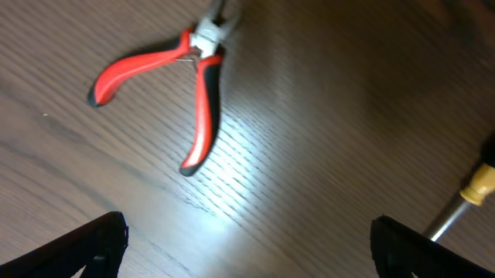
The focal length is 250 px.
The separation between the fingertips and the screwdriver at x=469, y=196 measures 14.0 centimeters.
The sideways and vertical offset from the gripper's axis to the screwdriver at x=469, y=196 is 13.0 centimeters right and 2.2 centimeters down.
